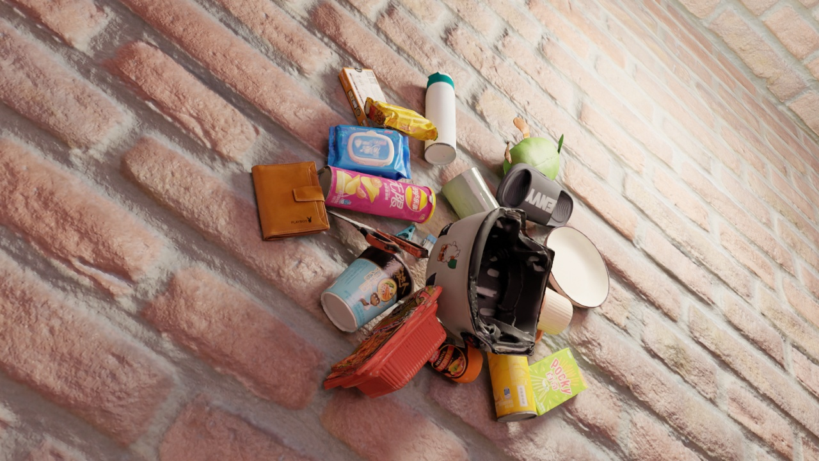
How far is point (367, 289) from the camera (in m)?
0.87
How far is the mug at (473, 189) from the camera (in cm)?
119.3
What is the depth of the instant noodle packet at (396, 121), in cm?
113.3
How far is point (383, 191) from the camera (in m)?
1.01
